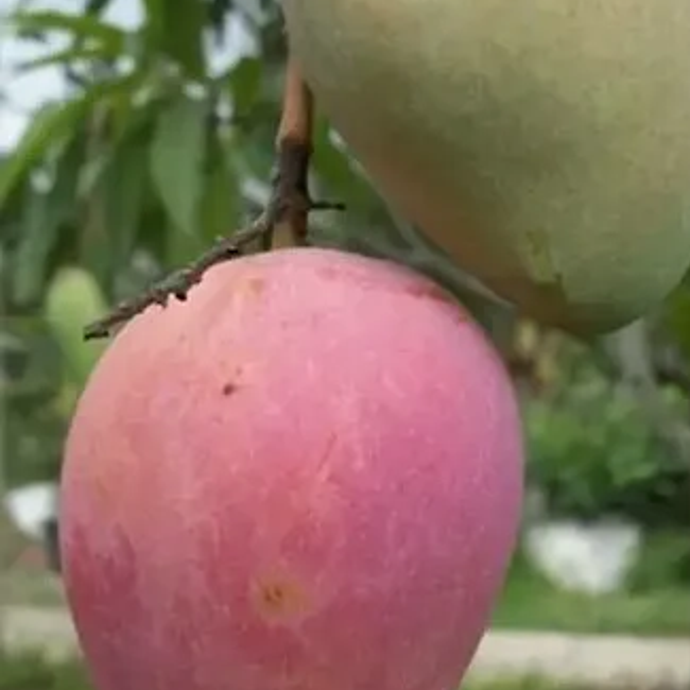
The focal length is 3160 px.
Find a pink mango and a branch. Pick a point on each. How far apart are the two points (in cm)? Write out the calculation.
Pink mango: pixel (287, 538), depth: about 63.2 cm
Branch: pixel (226, 245), depth: about 66.4 cm
Offset across the image: about 6.1 cm
Depth offset = 66.4 - 63.2 = 3.2 cm
Distance = sqrt(offset across the image^2 + depth offset^2) = sqrt(6.1^2 + 3.2^2) = 6.9 cm
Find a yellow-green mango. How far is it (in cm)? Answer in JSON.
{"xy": [521, 30], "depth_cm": 63.0}
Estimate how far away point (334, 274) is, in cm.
64.9
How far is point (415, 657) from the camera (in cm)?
64.5
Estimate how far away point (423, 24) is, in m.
0.632
